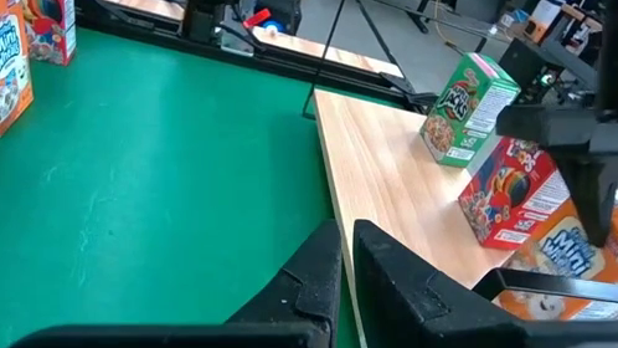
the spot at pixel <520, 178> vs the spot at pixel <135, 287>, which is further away The spot at pixel <520, 178>.
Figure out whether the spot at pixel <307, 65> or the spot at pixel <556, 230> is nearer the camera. The spot at pixel <556, 230>.
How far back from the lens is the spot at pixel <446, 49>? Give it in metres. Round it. 3.94 m.
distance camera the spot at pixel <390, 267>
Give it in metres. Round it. 0.08 m.
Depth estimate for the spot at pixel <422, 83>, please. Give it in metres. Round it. 3.07 m.
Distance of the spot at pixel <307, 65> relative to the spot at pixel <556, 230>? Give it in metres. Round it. 0.47 m.
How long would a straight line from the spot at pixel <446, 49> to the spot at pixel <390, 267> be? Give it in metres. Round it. 4.27 m.
